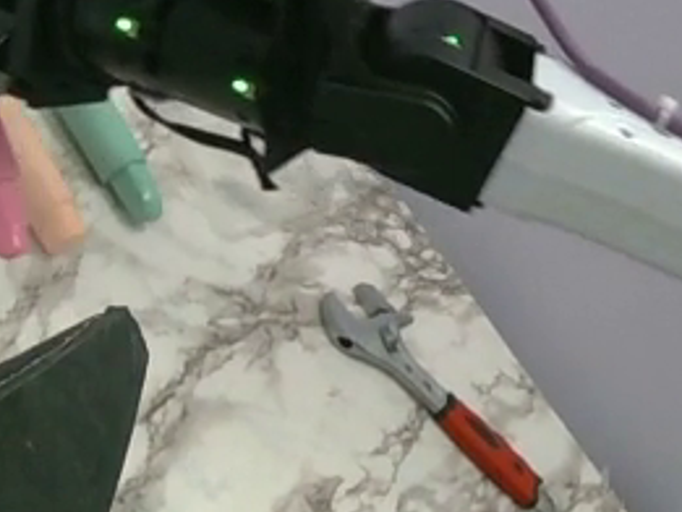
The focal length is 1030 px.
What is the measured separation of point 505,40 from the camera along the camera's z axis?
41.9 cm

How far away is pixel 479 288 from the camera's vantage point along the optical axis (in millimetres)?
960

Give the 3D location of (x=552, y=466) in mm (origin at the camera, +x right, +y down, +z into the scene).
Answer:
(182, 180, 869)

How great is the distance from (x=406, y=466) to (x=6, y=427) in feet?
2.110

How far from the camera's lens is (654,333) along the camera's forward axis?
892 millimetres

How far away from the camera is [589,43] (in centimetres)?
86.1

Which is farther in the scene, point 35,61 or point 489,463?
point 489,463

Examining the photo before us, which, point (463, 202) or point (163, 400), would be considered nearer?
point (463, 202)

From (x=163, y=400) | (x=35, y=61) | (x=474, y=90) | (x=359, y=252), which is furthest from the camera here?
(x=359, y=252)

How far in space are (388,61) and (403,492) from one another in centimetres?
41.0

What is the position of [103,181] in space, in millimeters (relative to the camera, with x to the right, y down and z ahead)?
(-150, -49, 686)

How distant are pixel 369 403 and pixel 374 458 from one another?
46mm

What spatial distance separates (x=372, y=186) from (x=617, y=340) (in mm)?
263

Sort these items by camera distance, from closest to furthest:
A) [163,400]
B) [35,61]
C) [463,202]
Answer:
[463,202] → [35,61] → [163,400]

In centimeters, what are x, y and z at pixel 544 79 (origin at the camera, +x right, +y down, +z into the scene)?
(8.2, -7.1, 40.0)

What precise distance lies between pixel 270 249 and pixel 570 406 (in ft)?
1.138

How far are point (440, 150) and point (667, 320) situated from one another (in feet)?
1.845

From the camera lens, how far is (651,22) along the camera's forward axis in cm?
83.0

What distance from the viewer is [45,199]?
0.613 m

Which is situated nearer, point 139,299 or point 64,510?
point 64,510

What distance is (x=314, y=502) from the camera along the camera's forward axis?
656mm

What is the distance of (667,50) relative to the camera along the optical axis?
826 millimetres

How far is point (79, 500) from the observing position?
0.438ft
